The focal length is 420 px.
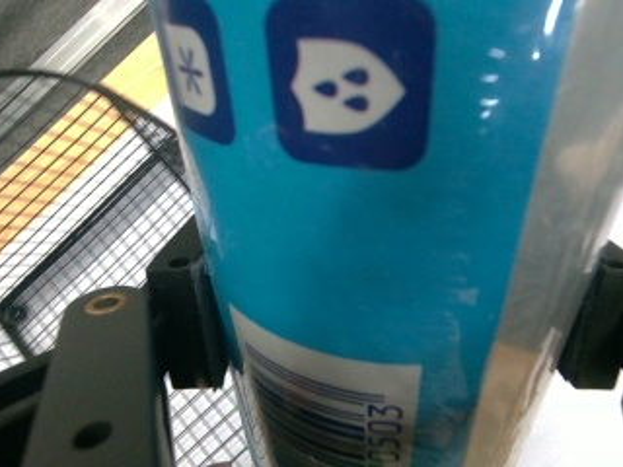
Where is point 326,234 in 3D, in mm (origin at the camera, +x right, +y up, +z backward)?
(2, 0, -52)

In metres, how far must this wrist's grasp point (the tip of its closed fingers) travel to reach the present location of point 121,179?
0.277

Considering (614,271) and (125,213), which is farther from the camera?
(125,213)

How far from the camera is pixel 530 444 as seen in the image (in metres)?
0.280

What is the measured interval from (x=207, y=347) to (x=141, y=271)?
26.6 centimetres

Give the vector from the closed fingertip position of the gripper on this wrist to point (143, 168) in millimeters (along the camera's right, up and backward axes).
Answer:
(-140, 45, -224)

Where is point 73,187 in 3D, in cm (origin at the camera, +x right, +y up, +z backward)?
(-18.0, 3.5, -33.7)

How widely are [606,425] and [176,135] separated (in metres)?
0.370

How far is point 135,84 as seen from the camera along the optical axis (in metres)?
0.340

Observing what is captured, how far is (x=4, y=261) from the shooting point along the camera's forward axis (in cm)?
32.5

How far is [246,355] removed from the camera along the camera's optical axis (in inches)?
2.89

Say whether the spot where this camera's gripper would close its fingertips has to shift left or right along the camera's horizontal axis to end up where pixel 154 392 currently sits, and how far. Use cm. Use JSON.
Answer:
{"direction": "left", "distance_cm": 3.6}

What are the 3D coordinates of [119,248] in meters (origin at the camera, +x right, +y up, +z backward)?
(-0.144, -0.011, -0.334)

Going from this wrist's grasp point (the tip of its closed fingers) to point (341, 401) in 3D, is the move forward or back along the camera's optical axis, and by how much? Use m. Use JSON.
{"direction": "back", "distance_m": 0.041}

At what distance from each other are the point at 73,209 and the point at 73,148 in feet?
0.151

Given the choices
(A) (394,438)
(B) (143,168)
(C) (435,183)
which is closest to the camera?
(C) (435,183)

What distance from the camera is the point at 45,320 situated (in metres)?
0.345

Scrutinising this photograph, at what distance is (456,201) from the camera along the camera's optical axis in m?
0.047

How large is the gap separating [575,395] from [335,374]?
29.0 centimetres

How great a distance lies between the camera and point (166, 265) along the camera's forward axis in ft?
0.263

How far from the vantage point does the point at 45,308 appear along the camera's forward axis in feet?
1.133

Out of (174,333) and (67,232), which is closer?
(174,333)

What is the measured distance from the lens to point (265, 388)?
0.073 metres

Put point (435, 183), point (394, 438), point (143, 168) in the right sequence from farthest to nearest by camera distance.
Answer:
1. point (143, 168)
2. point (394, 438)
3. point (435, 183)

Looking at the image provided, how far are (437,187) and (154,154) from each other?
31.7 centimetres

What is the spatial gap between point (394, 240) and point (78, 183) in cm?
34.3
